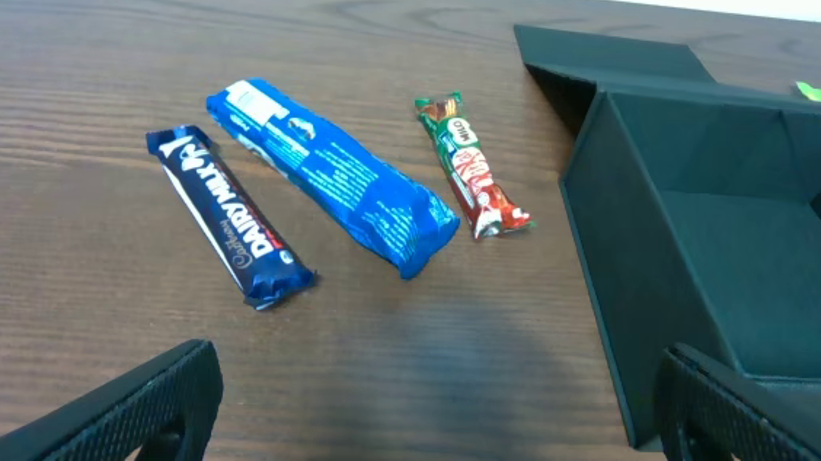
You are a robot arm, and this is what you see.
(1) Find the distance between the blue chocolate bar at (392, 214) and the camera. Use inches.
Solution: About 10.1 in
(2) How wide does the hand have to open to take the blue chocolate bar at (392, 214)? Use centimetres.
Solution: About 4.2 cm
